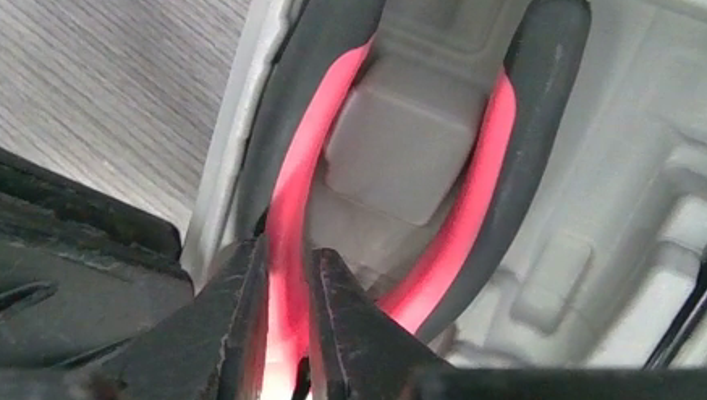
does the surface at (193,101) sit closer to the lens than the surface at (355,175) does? No
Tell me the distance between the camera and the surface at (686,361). 14.9 centimeters
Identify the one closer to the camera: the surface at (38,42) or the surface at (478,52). The surface at (478,52)
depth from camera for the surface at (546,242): 16.6 centimeters
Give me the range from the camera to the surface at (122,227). 14.5 centimeters
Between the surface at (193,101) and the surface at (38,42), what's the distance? 4.7 centimeters
